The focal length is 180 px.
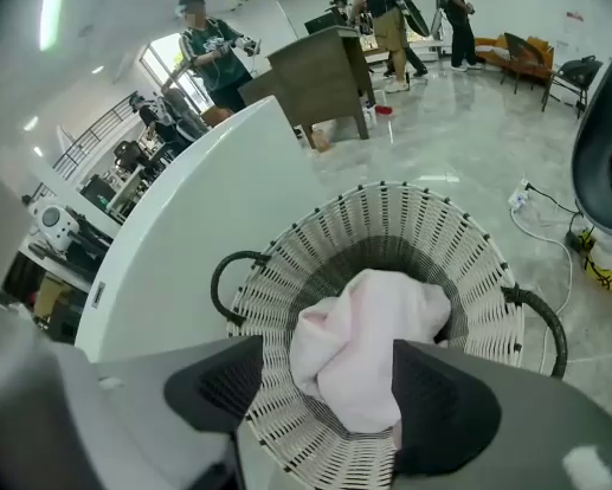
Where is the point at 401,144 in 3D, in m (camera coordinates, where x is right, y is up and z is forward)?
(0.616, 0.672, 1.000)

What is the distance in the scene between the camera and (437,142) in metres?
0.86

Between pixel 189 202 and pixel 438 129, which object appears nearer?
pixel 189 202

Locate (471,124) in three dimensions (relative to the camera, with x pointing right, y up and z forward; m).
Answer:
(1.119, 0.863, 0.804)

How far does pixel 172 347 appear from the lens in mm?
214

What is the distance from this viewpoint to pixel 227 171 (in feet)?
1.03

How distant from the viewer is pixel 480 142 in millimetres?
699

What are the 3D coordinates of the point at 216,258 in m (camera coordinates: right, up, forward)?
(-0.155, -0.022, 0.296)

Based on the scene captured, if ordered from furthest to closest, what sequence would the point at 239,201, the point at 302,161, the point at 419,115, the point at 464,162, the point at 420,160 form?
the point at 419,115
the point at 420,160
the point at 464,162
the point at 302,161
the point at 239,201

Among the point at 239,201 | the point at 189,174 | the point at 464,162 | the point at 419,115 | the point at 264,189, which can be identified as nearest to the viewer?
the point at 189,174

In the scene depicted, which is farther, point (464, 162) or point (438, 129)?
point (438, 129)

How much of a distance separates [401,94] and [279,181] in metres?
2.16

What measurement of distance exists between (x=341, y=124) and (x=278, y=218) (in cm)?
158.5

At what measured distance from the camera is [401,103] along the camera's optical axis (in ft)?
4.42

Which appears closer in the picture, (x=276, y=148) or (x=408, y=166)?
(x=276, y=148)

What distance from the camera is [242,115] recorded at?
1.563ft

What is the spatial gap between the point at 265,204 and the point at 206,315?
0.26 metres

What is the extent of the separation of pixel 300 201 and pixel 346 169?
72.8cm

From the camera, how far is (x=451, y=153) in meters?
0.77

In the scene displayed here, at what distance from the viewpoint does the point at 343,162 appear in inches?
45.37

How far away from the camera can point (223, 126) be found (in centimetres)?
52.7

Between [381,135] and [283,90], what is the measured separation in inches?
30.43

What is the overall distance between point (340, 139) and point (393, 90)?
122.7 cm
